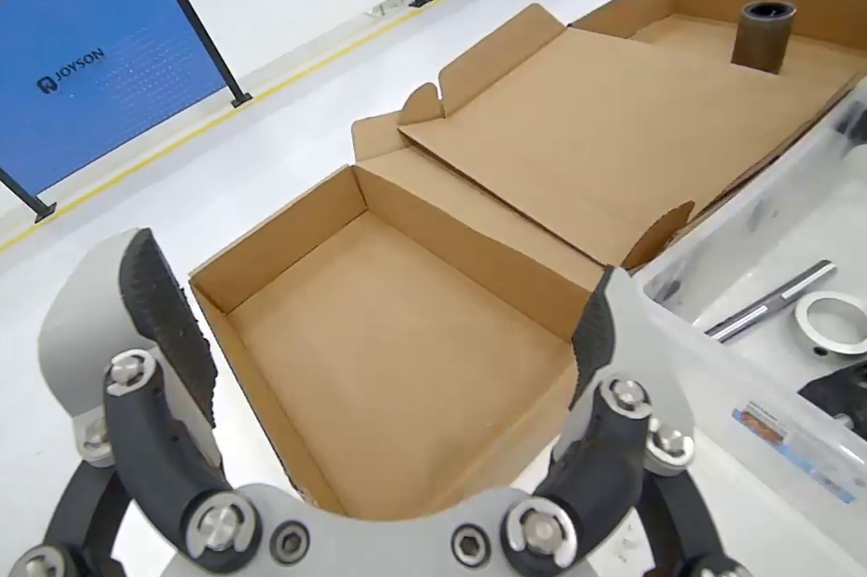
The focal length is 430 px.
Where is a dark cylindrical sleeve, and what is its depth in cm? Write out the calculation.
Pixel: (763, 32)
Opposite edges: (737, 28), (788, 40)
Apparent span = √((788 − 737)² + (40 − 28)²) = 52 px
Actual span ≈ 5.2 cm
Depth = focal length × actual span / apparent span = 430 × 5.2 / 52 = 43.0 cm
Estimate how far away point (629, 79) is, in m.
0.437
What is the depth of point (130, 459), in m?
0.066
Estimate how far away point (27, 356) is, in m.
1.649
